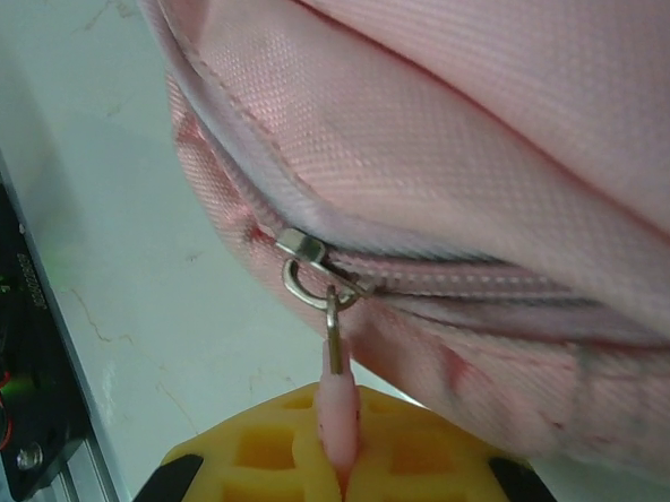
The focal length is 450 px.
[request] How much extra distance from the camera does point (x=118, y=261) have compared with point (x=464, y=486)? (in centimetres) No need to be exact.
[reply] ~16 centimeters
[request] Estimate how far from the lens point (x=5, y=180) is. (in centimetres) No need to be exact.
[reply] ~30 centimeters
[request] What's the depth to point (x=121, y=157)? (in centimetres) No need to be exact.
[reply] ~23 centimeters
